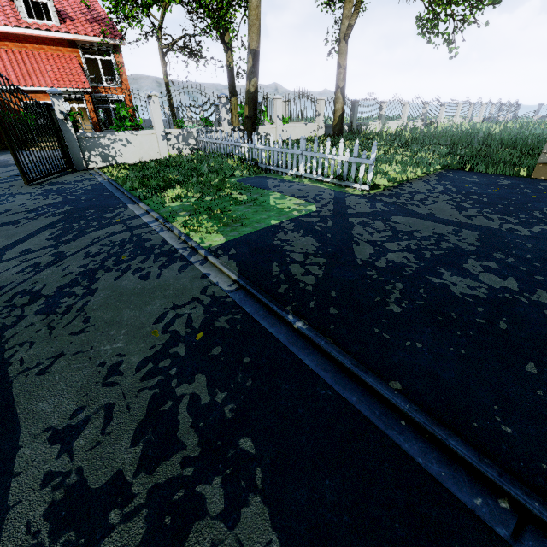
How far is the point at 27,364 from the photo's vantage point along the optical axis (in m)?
2.34

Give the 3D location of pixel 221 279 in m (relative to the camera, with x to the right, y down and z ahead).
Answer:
(-0.67, 0.08, 3.54)

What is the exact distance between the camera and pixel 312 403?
6.61 feet

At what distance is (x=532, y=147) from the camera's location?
10.4 metres

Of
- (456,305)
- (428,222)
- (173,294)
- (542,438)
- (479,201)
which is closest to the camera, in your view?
(542,438)

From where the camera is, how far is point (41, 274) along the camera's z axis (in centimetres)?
365

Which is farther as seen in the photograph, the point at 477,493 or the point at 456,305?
the point at 456,305

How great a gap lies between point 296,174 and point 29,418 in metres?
8.04

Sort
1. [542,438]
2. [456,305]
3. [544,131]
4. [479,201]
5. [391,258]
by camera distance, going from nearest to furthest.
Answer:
[542,438], [456,305], [391,258], [479,201], [544,131]

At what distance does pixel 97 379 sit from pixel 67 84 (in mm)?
23294

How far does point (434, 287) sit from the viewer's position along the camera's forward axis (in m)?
3.14

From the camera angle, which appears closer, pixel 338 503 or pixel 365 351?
pixel 338 503

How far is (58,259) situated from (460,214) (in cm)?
683

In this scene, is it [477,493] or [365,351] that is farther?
[365,351]

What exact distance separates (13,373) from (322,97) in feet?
61.1

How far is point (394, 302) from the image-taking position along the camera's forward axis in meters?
2.95

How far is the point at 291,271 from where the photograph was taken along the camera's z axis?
11.8 feet

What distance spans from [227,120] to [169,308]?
13042 mm

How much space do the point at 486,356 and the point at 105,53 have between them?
71.8ft

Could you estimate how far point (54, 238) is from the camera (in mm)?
4703

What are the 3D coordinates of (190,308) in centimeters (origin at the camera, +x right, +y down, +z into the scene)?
(-92, 38, 301)

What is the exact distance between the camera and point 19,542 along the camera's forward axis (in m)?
1.36

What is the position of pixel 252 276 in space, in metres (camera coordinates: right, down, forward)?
(-0.27, 0.04, 3.56)
